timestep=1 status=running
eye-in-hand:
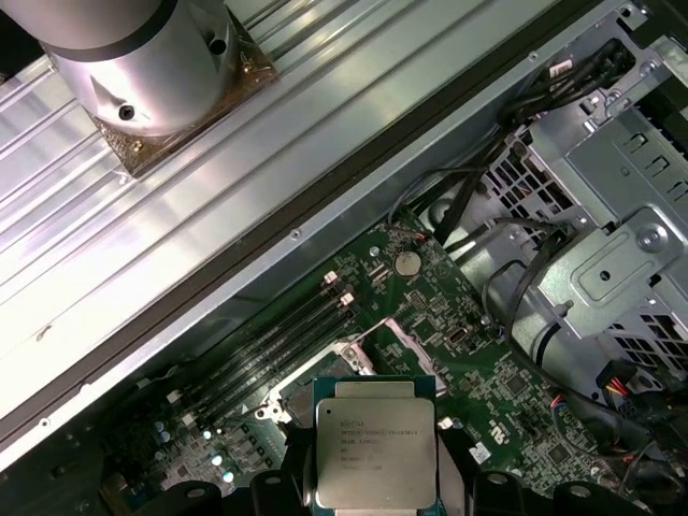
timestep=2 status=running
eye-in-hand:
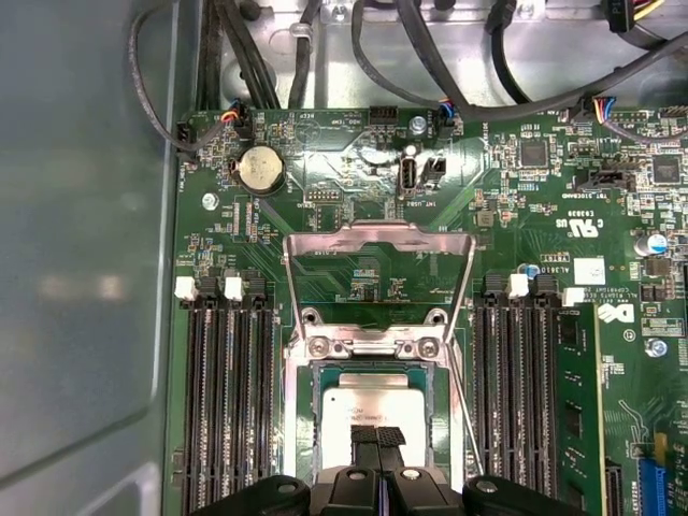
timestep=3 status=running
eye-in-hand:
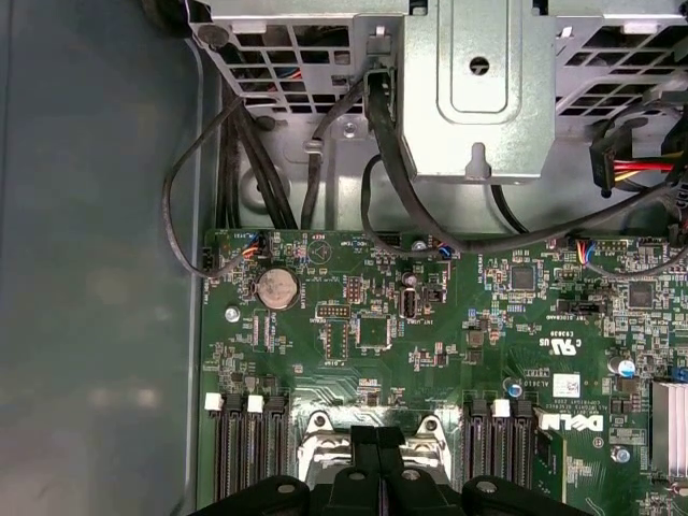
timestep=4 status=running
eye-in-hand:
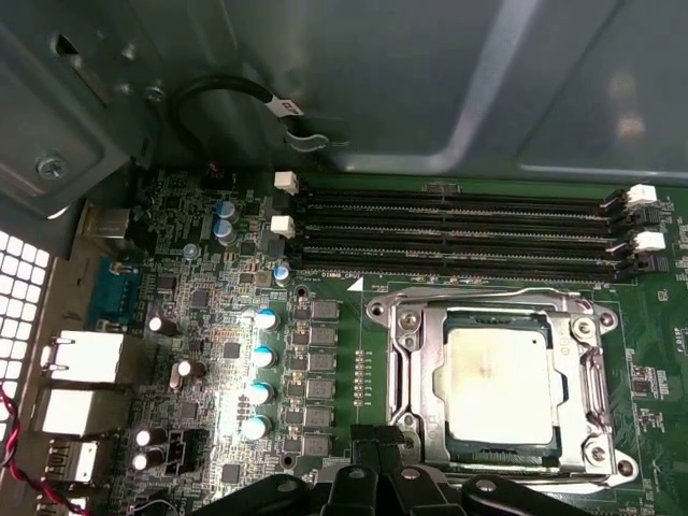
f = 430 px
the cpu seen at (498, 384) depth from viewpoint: 0.16 meters.
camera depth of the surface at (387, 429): 0.15 meters.
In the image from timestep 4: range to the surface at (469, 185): 0.19 meters.
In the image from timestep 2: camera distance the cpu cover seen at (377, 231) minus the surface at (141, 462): -0.04 meters.
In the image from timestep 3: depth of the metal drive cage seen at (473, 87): 0.13 meters.
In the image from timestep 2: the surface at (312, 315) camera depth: 0.19 meters.
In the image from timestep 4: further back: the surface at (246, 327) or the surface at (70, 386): The surface at (246, 327).
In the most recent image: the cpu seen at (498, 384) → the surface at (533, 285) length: 0.05 meters.
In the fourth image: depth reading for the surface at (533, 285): 0.18 meters.
